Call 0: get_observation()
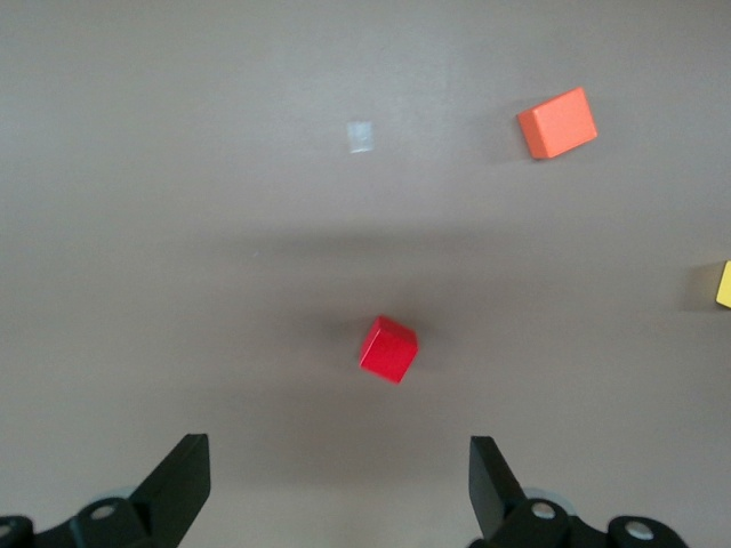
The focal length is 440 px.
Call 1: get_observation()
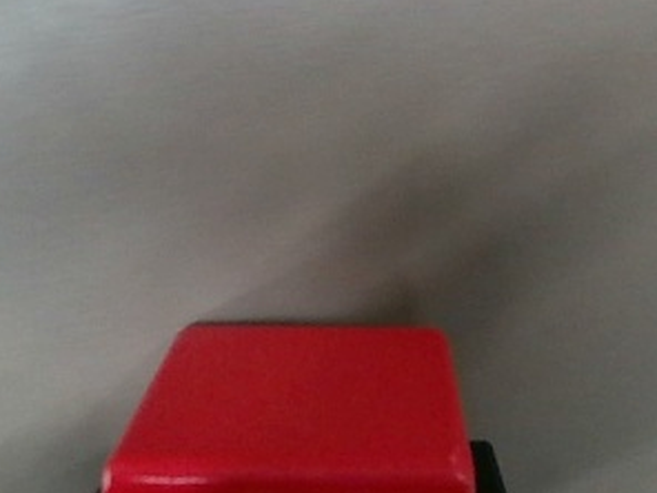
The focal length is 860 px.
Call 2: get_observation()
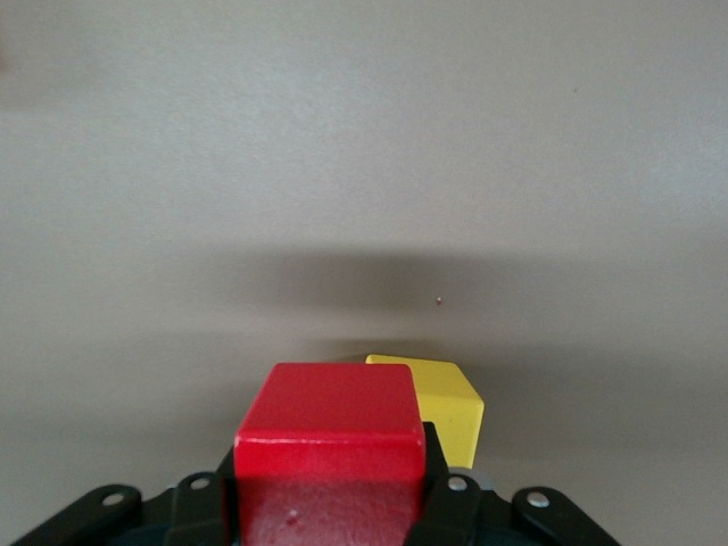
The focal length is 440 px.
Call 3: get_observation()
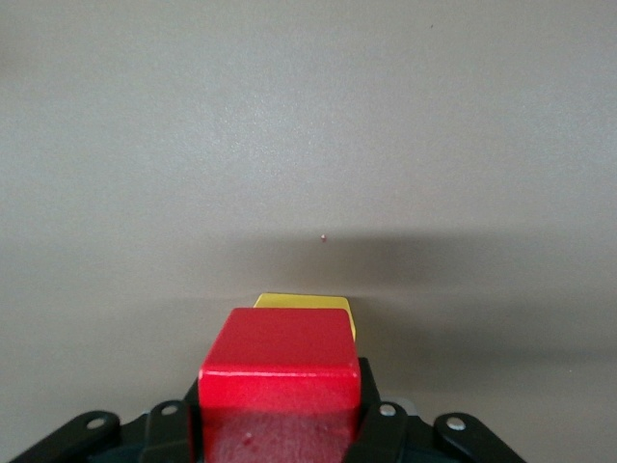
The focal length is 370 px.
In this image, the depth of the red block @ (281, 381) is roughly 112 millimeters.
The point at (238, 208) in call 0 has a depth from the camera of 486 millimeters.
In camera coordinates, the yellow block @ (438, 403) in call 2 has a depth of 183 millimeters.
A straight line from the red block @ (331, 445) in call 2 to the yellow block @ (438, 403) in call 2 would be 77 millimeters long.
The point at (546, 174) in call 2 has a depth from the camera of 222 millimeters.
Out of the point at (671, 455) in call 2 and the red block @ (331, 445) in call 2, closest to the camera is the red block @ (331, 445) in call 2.
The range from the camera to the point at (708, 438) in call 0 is 559 millimeters.
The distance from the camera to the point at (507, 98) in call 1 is 145 millimeters.
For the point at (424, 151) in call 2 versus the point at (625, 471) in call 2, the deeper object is the point at (625, 471) in call 2.
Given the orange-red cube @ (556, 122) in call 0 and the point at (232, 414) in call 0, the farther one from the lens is the point at (232, 414) in call 0.
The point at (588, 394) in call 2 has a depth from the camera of 250 millimeters.
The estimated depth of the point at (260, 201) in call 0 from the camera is 484 millimeters.
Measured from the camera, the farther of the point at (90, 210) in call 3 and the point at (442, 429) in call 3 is the point at (90, 210) in call 3.
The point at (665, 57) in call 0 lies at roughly 439 millimeters from the camera.
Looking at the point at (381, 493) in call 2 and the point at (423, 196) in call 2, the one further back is the point at (423, 196) in call 2.
